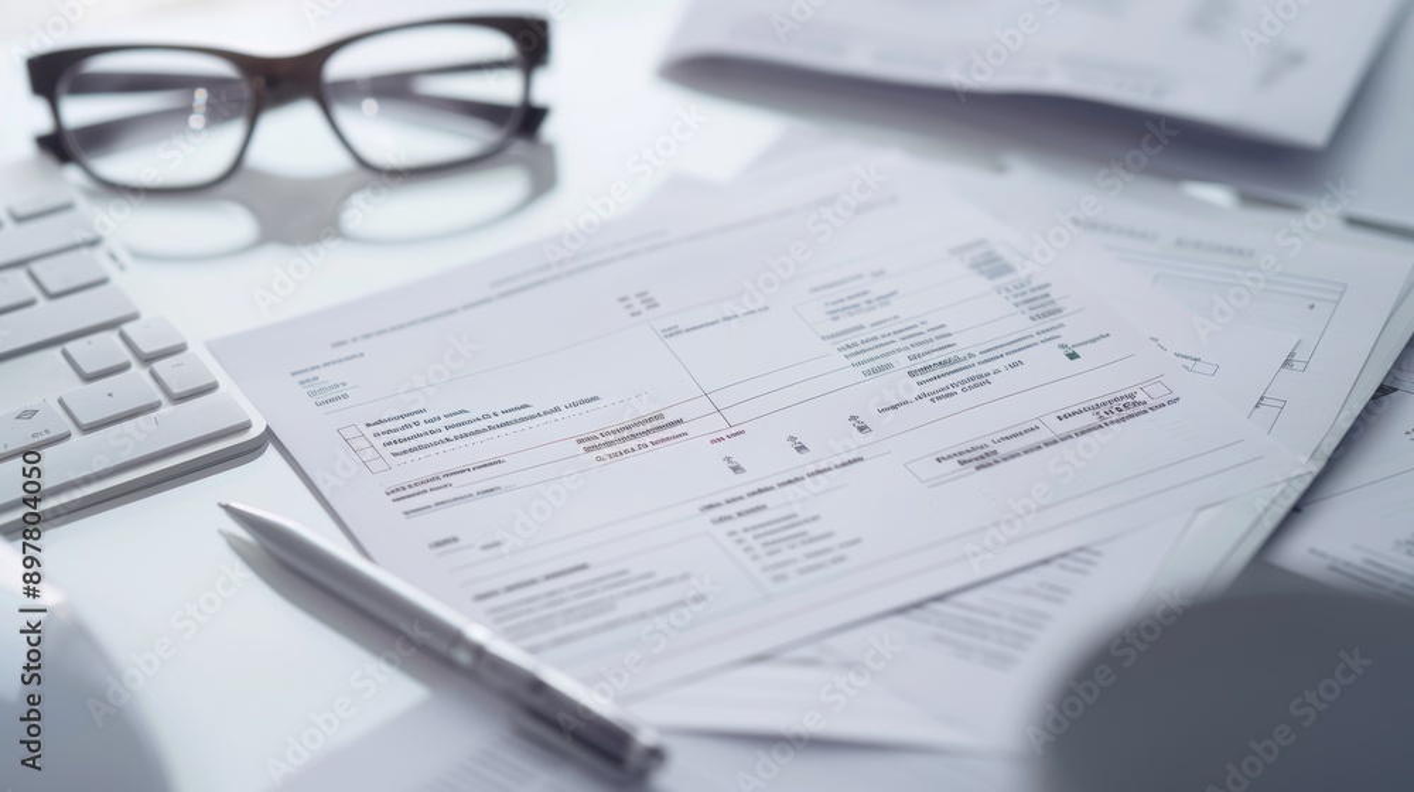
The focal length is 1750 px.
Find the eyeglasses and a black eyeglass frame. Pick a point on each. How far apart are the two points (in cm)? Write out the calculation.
Eyeglasses: pixel (342, 77), depth ≈ 54.5 cm
Black eyeglass frame: pixel (294, 85), depth ≈ 51.5 cm
Difference in the image plane ≈ 1.1 cm
Depth difference = 54.5 − 51.5 = 3.0 cm
Total distance = √(difference in the image plane² + depth difference²) = √(1.1² + 3.0²) = 3.2 cm
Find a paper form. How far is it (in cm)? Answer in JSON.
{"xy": [740, 432], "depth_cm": 39.7}
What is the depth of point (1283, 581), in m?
0.362
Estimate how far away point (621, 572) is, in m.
0.362
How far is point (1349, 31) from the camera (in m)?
0.531
